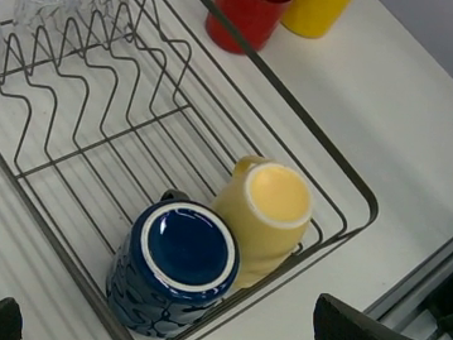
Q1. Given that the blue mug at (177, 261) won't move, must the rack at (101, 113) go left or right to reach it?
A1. Right

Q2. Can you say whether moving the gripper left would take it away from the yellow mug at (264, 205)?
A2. Yes

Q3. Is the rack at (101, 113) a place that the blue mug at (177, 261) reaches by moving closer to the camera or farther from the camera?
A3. Farther

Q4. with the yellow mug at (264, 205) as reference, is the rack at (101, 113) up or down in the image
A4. Up

